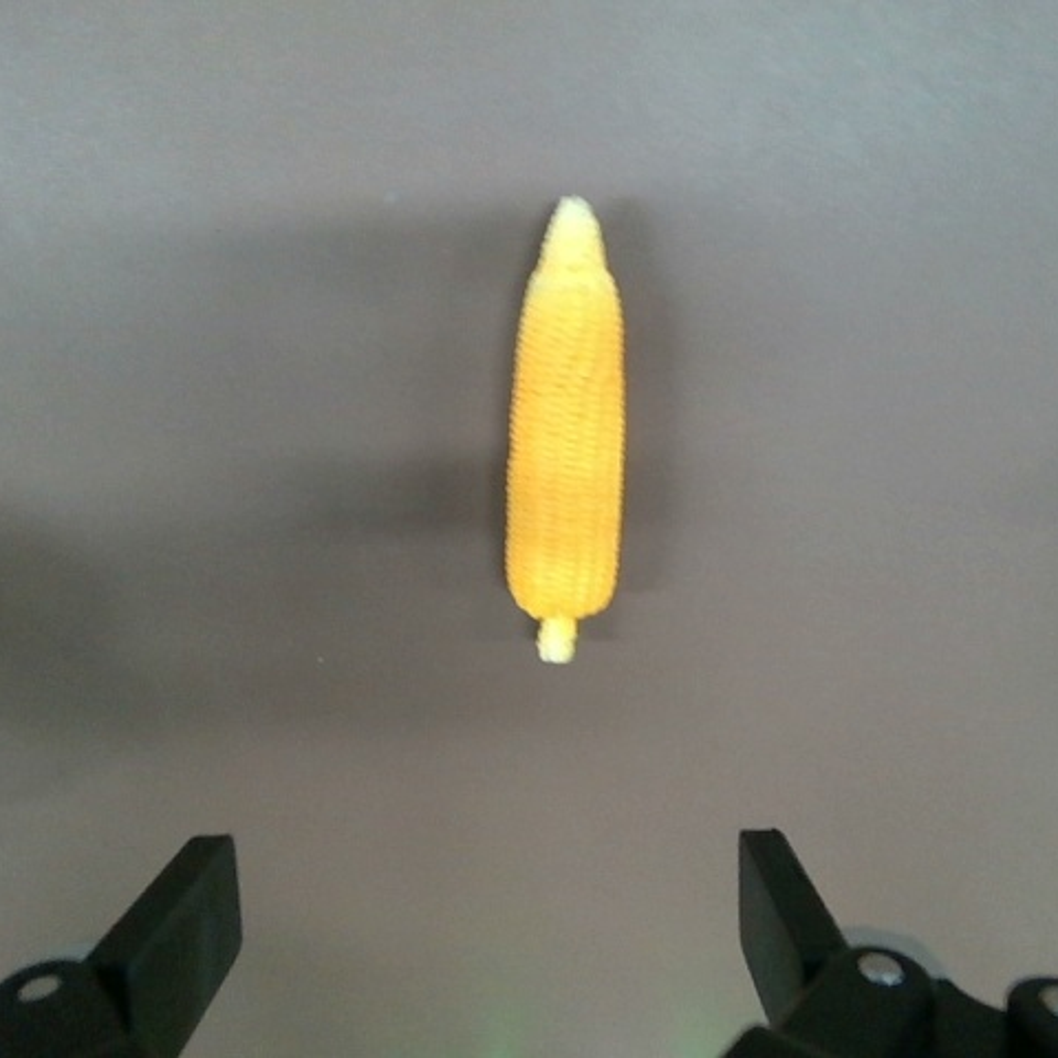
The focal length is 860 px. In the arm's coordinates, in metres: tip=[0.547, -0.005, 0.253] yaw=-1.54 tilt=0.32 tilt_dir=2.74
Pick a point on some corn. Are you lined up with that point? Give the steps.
Corn: pixel (565, 422)
Where the gripper would land: (585, 478)
Offset right in the image: about -0.008 m
Offset up in the image: about 0.024 m
Image right, in the arm's axes = (cos(yaw), sin(yaw)) = (cos(-1.54), sin(-1.54)) = (0.031, -1.000)
Image up, in the arm's axes = (-sin(yaw), cos(yaw)) = (1.000, 0.031)
Move = offset right * image right + offset up * image up = -0.008 * (0.031, -1.000) + 0.024 * (1.000, 0.031) = (0.024, 0.009) m
New position = tip + move = (0.547, -0.005) + (0.024, 0.009) = (0.571, 0.004) m
Length of the move = sqrt(0.024^2 + 0.009^2) = 0.026 m
Lined up (within 0.02 m)? 0.026 >= 0.02, so no
